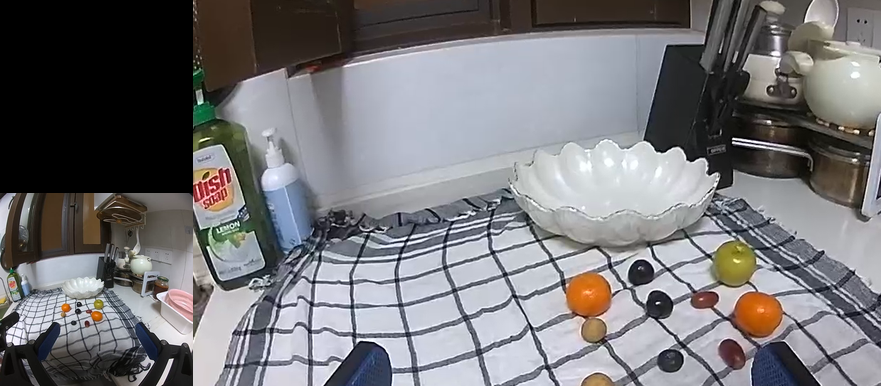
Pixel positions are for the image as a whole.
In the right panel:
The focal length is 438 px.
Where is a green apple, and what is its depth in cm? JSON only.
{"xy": [733, 262], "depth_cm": 43.3}
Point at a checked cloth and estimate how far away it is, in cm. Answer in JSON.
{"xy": [462, 377], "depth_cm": 34.9}
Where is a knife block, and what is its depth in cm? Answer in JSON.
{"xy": [694, 120], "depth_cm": 63.5}
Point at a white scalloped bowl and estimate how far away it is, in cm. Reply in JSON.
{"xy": [613, 190], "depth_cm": 67.7}
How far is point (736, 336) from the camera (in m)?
0.38
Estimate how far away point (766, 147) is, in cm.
68.4
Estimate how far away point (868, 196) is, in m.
0.54
